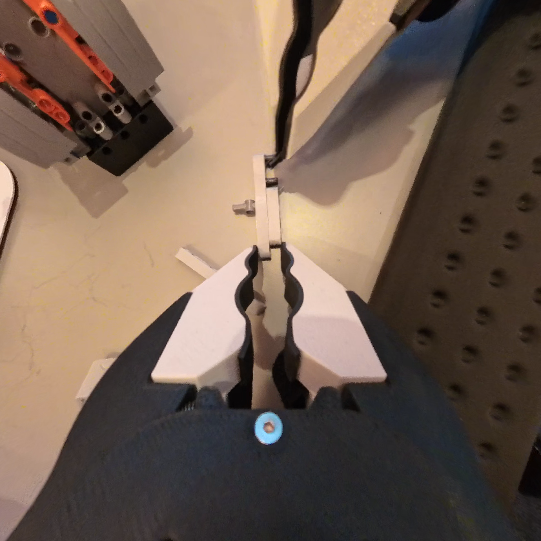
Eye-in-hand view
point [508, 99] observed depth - 13 cm
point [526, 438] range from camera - 11 cm
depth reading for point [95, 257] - 17 cm
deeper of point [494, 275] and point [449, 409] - point [494, 275]
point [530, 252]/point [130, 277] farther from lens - point [130, 277]
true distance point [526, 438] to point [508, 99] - 18 cm
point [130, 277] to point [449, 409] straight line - 19 cm
